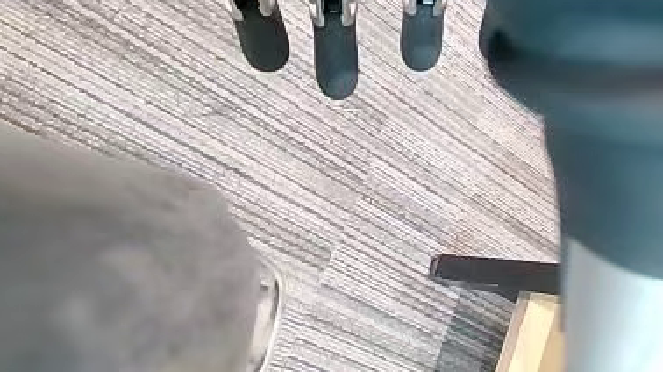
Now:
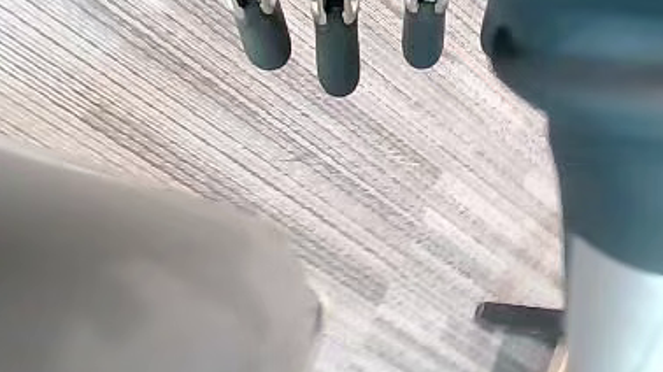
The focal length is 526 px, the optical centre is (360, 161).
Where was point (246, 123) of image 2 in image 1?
[146, 72]
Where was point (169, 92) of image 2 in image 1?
[42, 38]
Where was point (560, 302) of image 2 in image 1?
[521, 250]
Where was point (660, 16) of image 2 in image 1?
on the gripper
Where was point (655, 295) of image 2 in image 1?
on the gripper
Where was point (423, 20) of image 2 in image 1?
on the gripper
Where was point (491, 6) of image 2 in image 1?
on the gripper
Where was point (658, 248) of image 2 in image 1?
on the gripper
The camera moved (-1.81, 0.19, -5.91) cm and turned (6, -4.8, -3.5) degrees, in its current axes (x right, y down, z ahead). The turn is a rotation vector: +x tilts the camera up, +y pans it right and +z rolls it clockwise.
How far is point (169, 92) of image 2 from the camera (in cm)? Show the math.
Same point in image 1: (42, 38)
Lens distortion: small
Without the rotation = (42, 38) rotated by (-6, 4.8, 3.5) degrees = (111, 82)
Shift in x = 111 − 169 = -58 px
Pixels from centre = 111 − 360 = -249 px
Depth = (focal length × move right − pixels from centre × move ahead) / shift = (526 × (-1.81) − (-249) × (-5.91)) / (-58) = (-952.06 − 1471.59) / (-58) = -2423.65 / (-58) = 41.8 cm
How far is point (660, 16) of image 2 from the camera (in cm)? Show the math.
Same point in image 1: it moves with the camera, so can't triangulate
Estimated depth ≈ 4.3 cm
